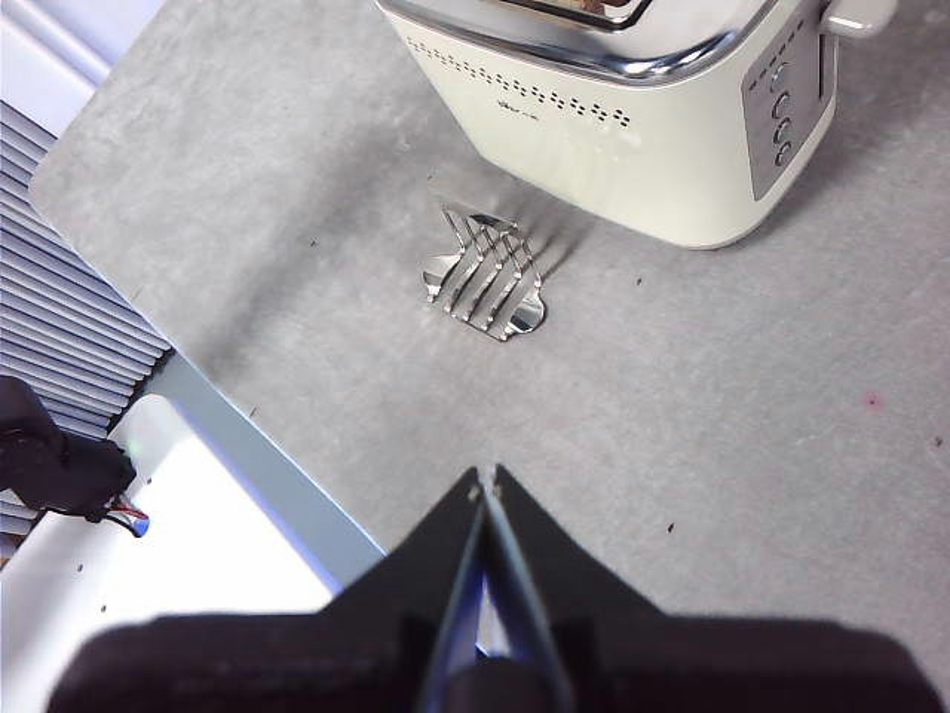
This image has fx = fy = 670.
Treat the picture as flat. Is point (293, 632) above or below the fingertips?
below
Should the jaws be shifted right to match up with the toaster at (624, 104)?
yes
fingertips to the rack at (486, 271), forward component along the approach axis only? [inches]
15.5 in
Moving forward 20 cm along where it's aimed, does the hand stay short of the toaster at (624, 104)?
yes
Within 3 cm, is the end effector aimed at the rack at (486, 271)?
no
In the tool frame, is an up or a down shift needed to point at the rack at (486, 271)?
down
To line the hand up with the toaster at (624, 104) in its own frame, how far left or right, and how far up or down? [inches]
2.5 in right / 2.6 in up
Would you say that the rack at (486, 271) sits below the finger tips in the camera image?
no
